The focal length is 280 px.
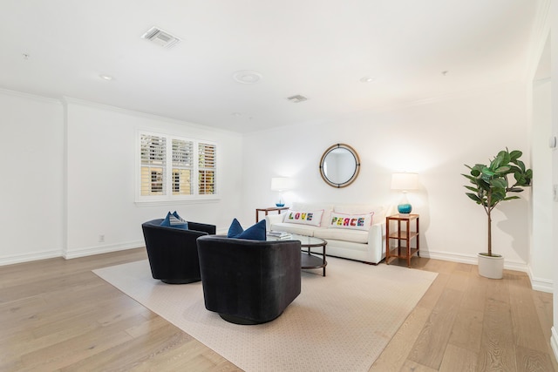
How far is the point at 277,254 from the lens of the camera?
2328 mm

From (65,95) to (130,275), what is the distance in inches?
117

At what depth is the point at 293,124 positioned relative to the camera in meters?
6.15

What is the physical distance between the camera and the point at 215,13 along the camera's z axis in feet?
7.44

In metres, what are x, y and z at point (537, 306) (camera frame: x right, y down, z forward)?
(2.51, 1.17, 2.70)

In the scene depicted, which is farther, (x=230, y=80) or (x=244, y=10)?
(x=230, y=80)

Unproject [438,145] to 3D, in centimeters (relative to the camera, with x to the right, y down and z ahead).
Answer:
(251, -63, 436)

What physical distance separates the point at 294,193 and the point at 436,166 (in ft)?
9.34

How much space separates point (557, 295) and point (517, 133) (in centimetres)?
274

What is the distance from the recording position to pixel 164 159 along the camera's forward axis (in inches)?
225

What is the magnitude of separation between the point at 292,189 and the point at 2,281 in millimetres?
4767

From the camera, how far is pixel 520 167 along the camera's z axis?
338cm

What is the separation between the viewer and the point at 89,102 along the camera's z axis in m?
4.61

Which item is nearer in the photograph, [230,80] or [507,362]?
[507,362]

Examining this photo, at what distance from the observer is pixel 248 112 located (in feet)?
17.1

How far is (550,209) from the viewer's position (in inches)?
120

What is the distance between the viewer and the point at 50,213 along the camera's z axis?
449 cm

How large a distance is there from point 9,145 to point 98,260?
2153mm

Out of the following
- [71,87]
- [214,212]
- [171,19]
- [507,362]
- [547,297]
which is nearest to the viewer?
[507,362]

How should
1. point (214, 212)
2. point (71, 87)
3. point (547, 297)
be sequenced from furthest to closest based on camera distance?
point (214, 212) > point (71, 87) > point (547, 297)

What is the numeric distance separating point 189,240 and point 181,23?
85.4 inches

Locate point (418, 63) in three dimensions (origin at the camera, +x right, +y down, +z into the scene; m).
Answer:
(1.59, -1.39, 3.15)

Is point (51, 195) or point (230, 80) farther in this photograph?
point (51, 195)
